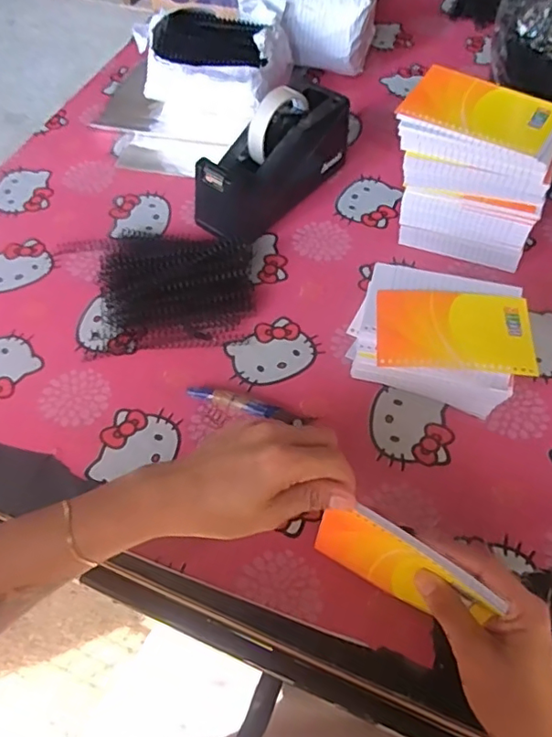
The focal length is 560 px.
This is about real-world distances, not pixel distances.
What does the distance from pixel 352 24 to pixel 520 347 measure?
539 mm

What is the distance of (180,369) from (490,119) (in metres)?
0.37

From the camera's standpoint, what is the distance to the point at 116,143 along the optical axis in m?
0.76

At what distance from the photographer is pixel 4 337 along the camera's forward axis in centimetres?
58.1

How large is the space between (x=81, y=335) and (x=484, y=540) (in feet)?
1.41

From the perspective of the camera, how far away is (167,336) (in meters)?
0.57

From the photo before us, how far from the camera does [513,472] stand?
1.601ft

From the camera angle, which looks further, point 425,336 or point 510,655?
point 425,336

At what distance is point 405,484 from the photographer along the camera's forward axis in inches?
19.02

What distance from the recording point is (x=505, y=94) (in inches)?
20.03

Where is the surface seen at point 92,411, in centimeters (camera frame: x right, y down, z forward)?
(-17.4, 4.1, 52.8)

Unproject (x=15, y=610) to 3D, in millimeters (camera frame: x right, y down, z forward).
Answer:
(-167, 155, 358)

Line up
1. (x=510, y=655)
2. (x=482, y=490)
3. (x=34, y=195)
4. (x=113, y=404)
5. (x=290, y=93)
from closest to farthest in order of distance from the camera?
(x=510, y=655) < (x=482, y=490) < (x=113, y=404) < (x=290, y=93) < (x=34, y=195)

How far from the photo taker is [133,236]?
2.121 ft

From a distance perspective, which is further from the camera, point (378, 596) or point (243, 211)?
point (243, 211)

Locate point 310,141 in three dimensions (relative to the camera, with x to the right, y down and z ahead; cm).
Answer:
(3.9, -25.8, 62.9)

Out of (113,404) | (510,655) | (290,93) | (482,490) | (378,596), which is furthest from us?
(290,93)

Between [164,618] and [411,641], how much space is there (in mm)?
201

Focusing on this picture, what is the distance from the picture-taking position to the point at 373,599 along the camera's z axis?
432 mm

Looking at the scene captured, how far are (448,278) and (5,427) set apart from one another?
17.04 inches

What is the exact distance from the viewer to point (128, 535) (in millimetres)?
353

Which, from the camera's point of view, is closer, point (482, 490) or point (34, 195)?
point (482, 490)

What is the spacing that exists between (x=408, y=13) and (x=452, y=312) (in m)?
0.72
